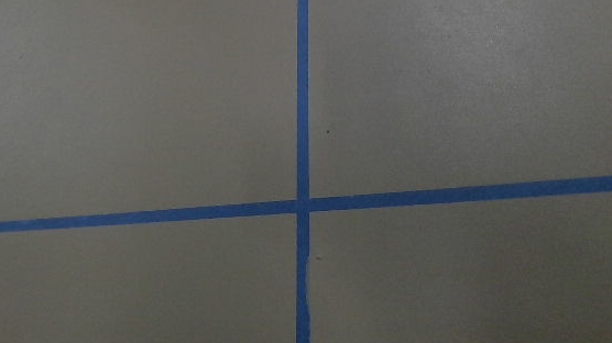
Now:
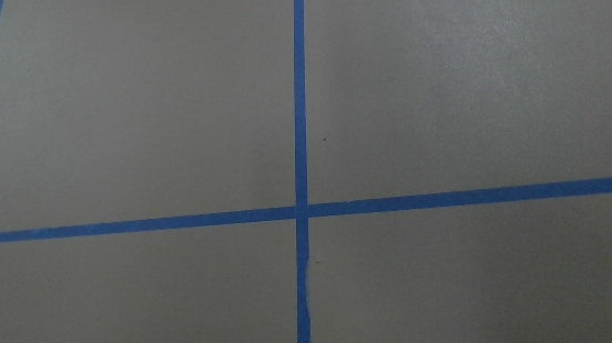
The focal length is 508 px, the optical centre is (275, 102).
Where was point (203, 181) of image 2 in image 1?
[200, 173]
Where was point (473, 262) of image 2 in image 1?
[482, 260]
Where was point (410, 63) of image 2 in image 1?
[417, 54]
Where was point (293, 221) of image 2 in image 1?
[293, 215]
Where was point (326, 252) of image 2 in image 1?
[328, 248]
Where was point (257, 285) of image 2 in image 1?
[255, 281]
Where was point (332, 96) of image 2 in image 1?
[337, 87]
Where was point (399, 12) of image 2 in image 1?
[406, 2]
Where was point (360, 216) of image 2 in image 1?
[364, 211]
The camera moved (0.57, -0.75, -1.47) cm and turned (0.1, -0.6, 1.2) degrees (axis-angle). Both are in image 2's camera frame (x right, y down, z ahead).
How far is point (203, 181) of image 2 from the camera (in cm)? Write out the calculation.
In image 1: (200, 173)
Lens distortion: small
With the camera's turn undone = (200, 173) rotated by (-0.1, 0.6, -1.2) degrees = (207, 175)
Shift in y = 175 - 181 = -6 px, too small to triangulate
Estimated depth ≈ 44.0 cm
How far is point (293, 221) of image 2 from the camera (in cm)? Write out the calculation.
In image 1: (293, 215)
Lens distortion: small
With the camera's turn undone = (293, 215) rotated by (-0.1, 0.6, -1.2) degrees = (301, 216)
Shift in x = 301 - 293 = 8 px, too small to triangulate
Estimated depth ≈ 39.6 cm
